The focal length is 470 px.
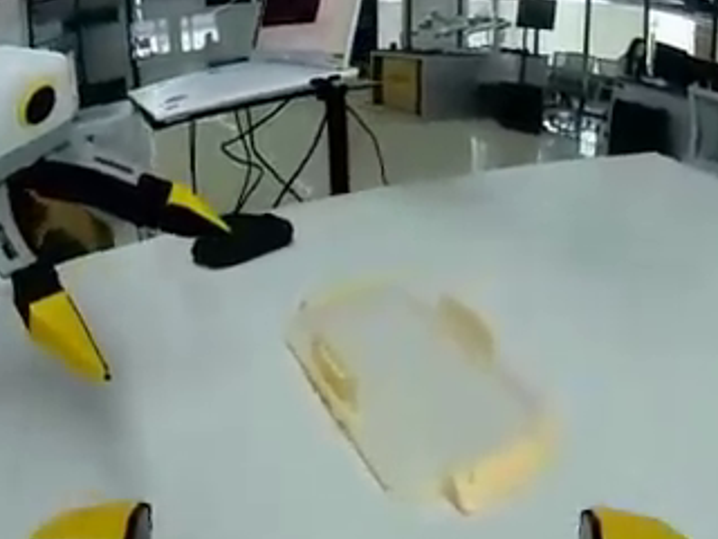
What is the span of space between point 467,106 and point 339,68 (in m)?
4.67

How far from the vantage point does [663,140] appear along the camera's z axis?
322.3 centimetres

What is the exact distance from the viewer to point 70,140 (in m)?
0.25

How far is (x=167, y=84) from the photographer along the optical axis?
2.070 ft

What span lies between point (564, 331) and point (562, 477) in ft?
0.46

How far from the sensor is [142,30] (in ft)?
15.47

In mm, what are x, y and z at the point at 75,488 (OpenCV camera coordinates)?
(-157, 120, 207)

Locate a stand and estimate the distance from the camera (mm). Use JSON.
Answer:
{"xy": [337, 140], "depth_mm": 797}

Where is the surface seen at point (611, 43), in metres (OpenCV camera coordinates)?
(2.886, -2.603, 4.413)

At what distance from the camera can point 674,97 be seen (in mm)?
3085

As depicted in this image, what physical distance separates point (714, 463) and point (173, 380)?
0.35 m

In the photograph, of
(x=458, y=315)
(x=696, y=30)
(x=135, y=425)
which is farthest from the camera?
(x=696, y=30)

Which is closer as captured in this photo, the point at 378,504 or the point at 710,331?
the point at 378,504

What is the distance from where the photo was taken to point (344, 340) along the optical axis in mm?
329

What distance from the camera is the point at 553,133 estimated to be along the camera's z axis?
4523 millimetres

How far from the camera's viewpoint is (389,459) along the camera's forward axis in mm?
232

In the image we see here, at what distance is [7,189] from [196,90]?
38.6 centimetres

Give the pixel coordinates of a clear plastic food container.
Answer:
[413,385]

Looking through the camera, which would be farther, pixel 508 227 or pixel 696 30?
pixel 696 30
